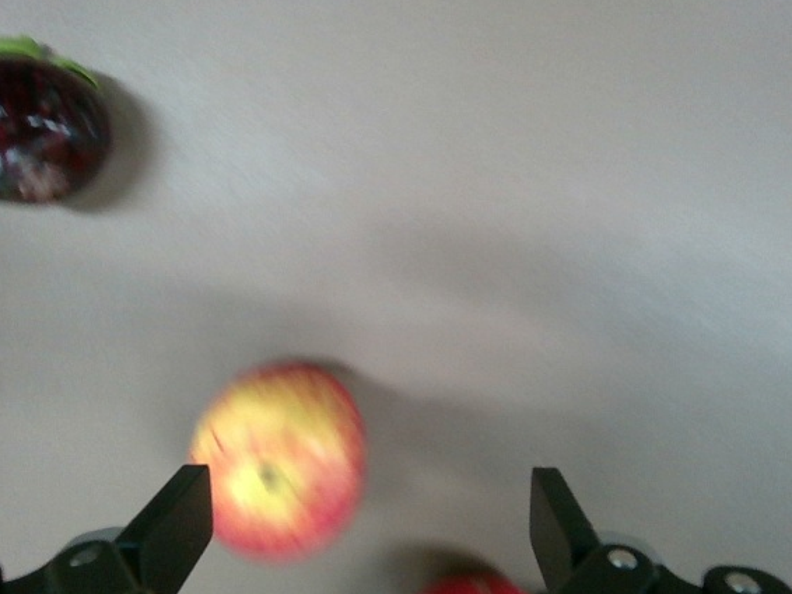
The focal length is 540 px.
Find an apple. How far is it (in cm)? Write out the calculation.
Pixel: (281, 460)
Endpoints: (253, 372), (314, 551)
Size in pixels = √((314 - 253)² + (551 - 372)²) = 189 px
Actual size ≈ 7.5 cm
Distance = focal length × actual size / size in pixels = 540 × 7.5 / 189 = 21.4 cm
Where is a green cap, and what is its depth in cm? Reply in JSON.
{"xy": [11, 48], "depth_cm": 21.4}
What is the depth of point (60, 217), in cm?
25.3
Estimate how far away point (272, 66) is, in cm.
24.3
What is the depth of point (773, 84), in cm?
24.8
